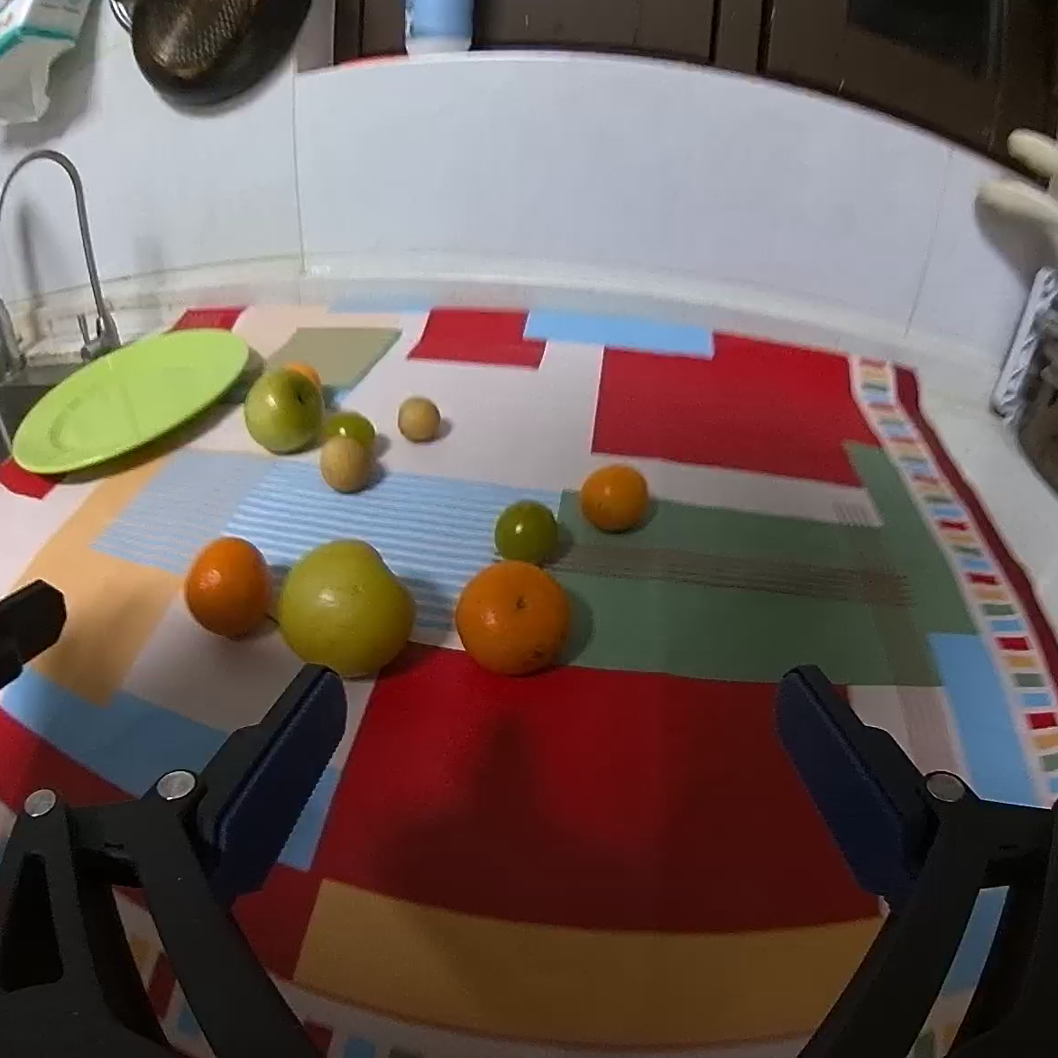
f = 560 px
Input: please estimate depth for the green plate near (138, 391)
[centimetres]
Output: 35.8 cm.
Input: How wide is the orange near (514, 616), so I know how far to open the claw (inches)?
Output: 1.6 in.
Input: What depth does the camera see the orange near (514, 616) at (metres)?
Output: 0.188 m.
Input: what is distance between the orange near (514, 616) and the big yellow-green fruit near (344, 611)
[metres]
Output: 0.058 m.
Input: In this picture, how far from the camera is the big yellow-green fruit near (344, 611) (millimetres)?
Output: 173 mm.
